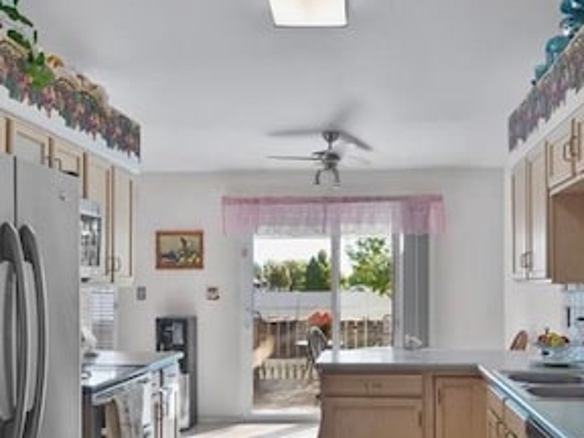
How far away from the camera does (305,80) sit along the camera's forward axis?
12.8 ft

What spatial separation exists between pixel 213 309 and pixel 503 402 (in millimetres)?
3977

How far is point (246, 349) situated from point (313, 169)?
1.84 m

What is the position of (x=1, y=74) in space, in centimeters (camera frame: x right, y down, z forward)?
(-109, -54, 267)

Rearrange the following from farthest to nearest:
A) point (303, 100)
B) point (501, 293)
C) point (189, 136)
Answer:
point (501, 293) > point (189, 136) > point (303, 100)

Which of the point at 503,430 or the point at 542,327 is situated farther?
the point at 542,327

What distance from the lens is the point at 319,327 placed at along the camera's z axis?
6408 mm

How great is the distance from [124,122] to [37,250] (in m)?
2.14

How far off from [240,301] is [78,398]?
4136 mm

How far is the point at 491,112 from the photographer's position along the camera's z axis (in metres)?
4.51

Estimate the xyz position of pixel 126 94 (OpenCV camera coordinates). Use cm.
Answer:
(-98, -74, 419)

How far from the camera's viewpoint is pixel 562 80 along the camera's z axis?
107 inches

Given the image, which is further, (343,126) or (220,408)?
(220,408)

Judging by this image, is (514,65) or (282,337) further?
(282,337)

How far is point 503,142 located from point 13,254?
429 cm

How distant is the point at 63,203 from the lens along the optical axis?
2275 mm

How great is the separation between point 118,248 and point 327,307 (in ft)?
9.73

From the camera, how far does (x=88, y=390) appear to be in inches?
114

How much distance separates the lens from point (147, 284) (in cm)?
659

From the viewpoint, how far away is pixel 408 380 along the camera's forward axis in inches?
143

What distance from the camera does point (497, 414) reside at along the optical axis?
3081mm

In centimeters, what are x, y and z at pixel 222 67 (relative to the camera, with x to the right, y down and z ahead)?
(-36, -80, 371)

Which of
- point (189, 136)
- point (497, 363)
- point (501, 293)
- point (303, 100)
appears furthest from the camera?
point (501, 293)
